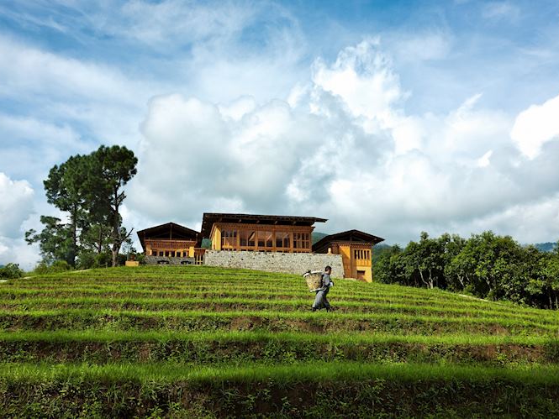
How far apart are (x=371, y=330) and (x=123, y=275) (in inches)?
762

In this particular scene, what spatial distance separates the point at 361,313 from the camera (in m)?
17.6

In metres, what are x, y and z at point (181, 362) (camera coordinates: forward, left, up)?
(10.13, 2.23, -3.50)

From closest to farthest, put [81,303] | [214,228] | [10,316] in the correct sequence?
1. [10,316]
2. [81,303]
3. [214,228]

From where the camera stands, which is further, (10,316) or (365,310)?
(365,310)

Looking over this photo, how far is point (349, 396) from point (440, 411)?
1736mm

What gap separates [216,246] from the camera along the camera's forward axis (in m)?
48.2

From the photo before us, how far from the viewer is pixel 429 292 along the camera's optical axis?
1238 inches

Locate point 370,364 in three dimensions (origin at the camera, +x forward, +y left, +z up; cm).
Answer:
(981, -201, -345)

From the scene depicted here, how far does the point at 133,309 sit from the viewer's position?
17.2 m

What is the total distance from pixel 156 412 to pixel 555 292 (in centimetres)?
4340

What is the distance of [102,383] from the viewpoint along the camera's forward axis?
26.0ft

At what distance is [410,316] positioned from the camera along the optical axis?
17.3m

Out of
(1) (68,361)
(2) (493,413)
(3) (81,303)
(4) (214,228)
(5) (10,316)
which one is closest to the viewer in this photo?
(2) (493,413)

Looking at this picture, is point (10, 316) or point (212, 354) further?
point (10, 316)

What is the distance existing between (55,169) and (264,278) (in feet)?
139

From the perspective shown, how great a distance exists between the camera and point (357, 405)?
8252 mm

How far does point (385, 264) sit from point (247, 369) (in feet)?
205

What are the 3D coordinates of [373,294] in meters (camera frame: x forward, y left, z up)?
(25.50, -5.43, -4.90)

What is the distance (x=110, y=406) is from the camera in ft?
24.9

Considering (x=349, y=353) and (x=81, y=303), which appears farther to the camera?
(x=81, y=303)

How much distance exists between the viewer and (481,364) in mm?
11678

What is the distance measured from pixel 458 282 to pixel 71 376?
174 ft
